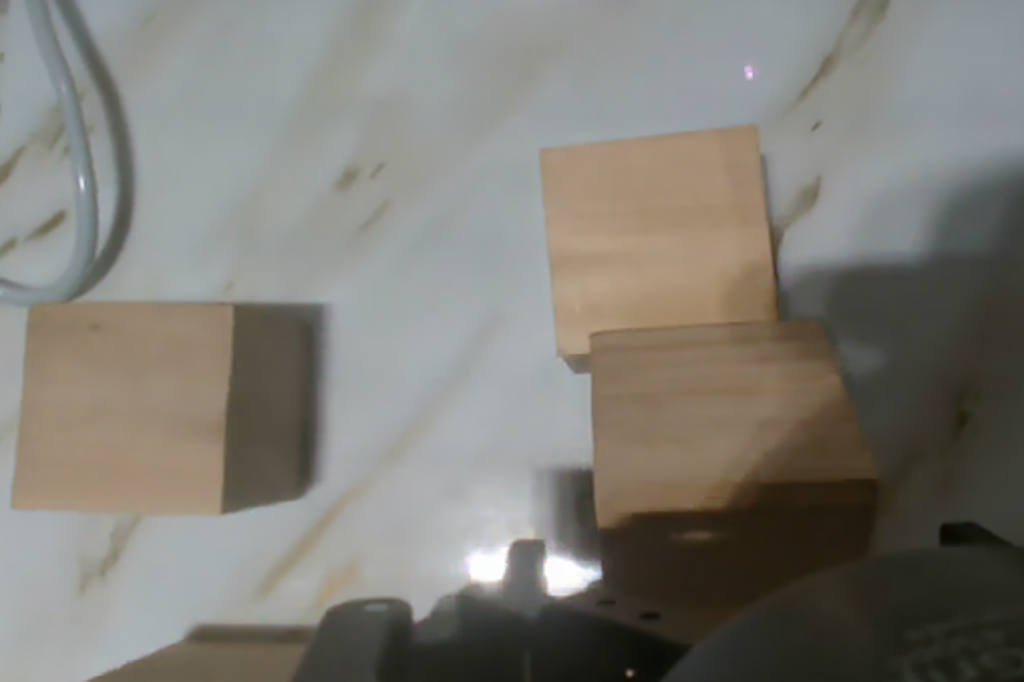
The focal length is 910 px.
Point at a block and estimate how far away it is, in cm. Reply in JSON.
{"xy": [161, 431], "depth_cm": 25.0}
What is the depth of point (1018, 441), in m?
0.288
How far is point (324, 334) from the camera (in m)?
0.309
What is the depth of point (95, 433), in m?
0.251
